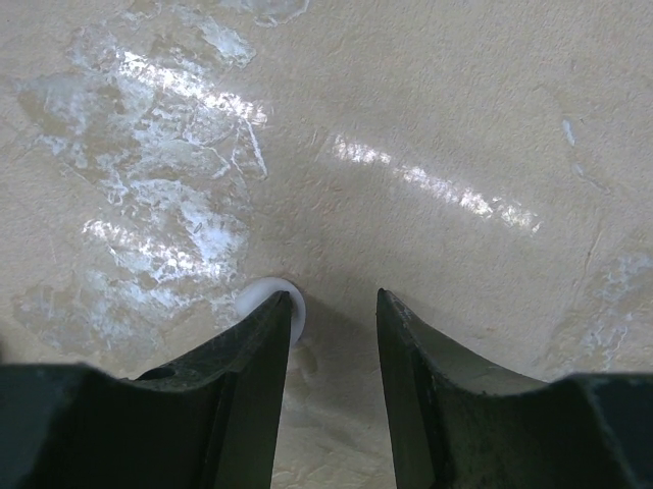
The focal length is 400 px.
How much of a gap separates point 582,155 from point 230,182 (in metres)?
0.13

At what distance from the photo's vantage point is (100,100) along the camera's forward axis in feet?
0.49

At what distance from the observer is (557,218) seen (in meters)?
0.15

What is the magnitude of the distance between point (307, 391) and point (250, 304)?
43 millimetres

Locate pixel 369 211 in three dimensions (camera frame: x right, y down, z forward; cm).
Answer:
(1.3, -1.5, 15.1)

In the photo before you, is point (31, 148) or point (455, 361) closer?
point (455, 361)

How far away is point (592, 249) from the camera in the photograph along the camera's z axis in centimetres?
15.0

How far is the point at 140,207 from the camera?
0.15 meters

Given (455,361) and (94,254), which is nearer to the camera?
(455,361)

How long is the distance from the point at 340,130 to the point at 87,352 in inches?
5.36

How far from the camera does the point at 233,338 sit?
0.10m

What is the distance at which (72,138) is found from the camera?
15.1cm

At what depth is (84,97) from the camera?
149 mm

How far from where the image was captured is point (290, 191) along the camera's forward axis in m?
0.15

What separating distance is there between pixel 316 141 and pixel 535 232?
88 millimetres

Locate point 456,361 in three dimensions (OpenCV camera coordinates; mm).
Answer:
(25, 22, 81)

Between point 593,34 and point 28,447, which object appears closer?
point 28,447

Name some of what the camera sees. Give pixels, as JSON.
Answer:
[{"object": "white earbud", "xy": [266, 292]}]
